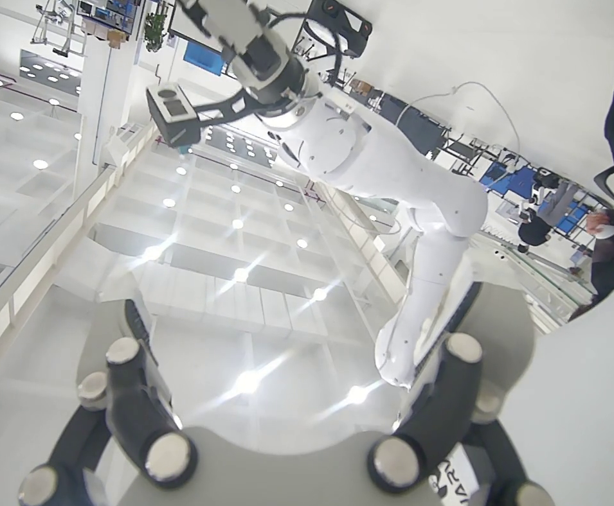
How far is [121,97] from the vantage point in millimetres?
3995

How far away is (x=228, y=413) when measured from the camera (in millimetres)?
3381

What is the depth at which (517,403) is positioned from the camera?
0.358 m

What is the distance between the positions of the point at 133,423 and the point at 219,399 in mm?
3866

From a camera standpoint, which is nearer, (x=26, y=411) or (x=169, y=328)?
(x=26, y=411)

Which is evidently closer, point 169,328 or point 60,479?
point 60,479

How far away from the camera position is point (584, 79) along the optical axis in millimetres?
1890

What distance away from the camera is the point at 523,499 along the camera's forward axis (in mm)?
68

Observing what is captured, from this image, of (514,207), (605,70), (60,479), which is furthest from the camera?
(514,207)

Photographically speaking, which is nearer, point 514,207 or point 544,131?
point 544,131

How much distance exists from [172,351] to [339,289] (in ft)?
8.891

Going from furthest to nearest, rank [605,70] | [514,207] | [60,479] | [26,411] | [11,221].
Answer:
[514,207], [11,221], [26,411], [605,70], [60,479]

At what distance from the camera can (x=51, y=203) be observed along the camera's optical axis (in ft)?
11.851

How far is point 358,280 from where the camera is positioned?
535.8 centimetres

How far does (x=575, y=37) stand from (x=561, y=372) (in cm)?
203.1

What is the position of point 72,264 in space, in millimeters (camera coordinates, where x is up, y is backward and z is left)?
(-129, -3387, 2814)

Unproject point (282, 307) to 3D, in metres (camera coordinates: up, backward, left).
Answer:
(-0.762, -4.493, 0.322)

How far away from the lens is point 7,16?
382.0 centimetres

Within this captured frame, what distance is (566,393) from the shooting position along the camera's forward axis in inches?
13.22

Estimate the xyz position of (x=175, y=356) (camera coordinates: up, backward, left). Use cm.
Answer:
(-124.1, -356.0, 154.9)

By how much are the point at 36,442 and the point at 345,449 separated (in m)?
3.199

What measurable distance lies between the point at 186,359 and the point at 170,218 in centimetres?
231.8

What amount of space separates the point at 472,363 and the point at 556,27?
2.282m
